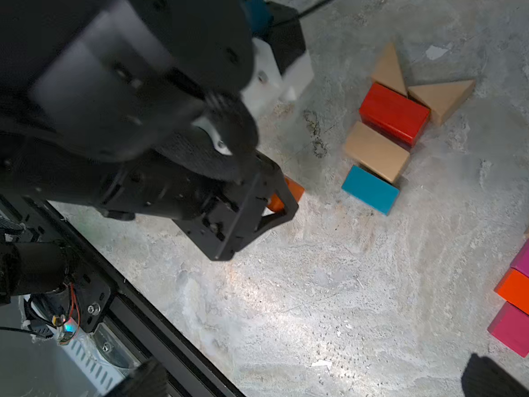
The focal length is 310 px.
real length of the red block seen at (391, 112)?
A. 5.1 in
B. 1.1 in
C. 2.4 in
C.
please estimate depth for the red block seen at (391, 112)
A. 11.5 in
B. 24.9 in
A.
